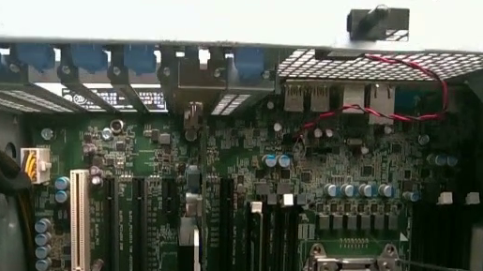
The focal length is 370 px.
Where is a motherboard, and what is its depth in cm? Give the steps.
Pixel: (278, 205)
Endpoints: (36, 212), (411, 223)
Span in the image = √((411 - 36)² + (223 - 212)²) = 375 px
Physical span ≈ 27.3 cm
Depth = focal length · physical span / span in the image = 370 · 27.3 / 375 = 26.9 cm
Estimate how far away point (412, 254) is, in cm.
27.4
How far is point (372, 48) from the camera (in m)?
0.114
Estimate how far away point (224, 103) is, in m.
0.196
